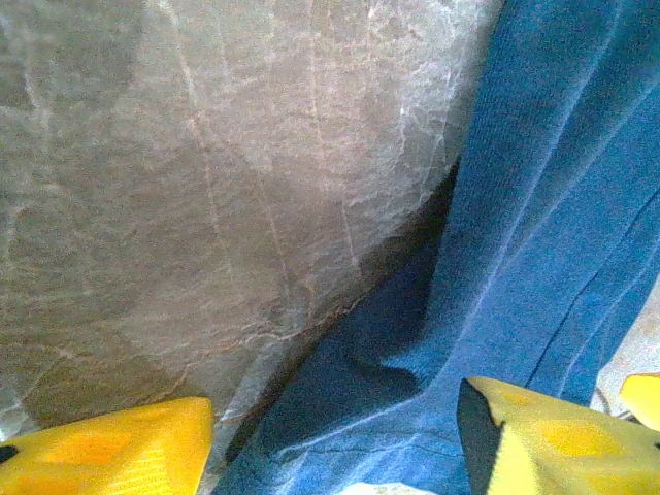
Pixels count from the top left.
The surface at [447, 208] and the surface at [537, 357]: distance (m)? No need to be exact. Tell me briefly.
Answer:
Close to 0.10 m.
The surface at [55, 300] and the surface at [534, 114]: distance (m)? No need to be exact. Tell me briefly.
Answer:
Close to 0.10 m.
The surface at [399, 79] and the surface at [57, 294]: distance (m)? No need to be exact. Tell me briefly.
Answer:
Close to 0.07 m.
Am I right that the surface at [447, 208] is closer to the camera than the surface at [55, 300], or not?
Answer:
No
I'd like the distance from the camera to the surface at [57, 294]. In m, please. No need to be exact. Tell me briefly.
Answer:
About 0.06 m from the camera.
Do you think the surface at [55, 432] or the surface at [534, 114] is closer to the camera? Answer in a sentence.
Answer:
The closer one is the surface at [55, 432].
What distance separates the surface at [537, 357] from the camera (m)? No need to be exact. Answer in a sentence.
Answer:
It's about 0.17 m away.
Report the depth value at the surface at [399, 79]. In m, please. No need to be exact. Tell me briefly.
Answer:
Roughly 0.08 m from the viewpoint.
